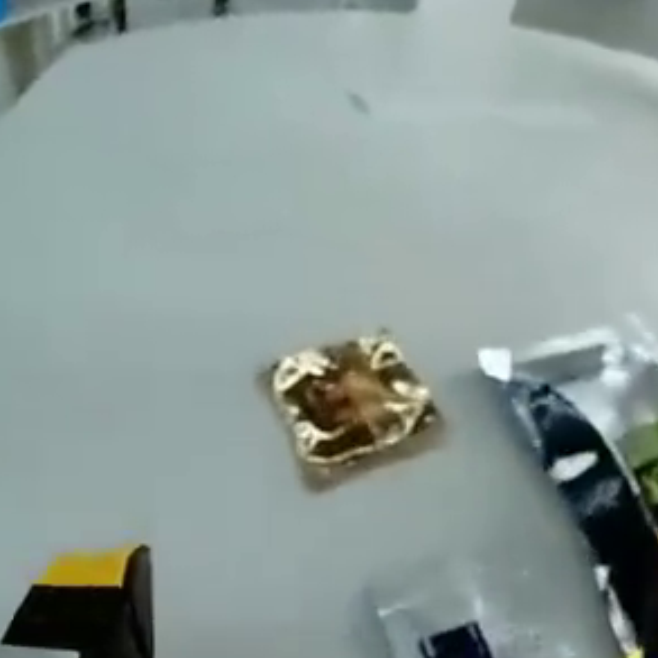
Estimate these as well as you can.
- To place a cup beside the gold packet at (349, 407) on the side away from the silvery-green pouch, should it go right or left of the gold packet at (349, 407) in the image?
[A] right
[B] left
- B
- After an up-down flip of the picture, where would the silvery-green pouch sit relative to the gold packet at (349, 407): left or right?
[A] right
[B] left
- A
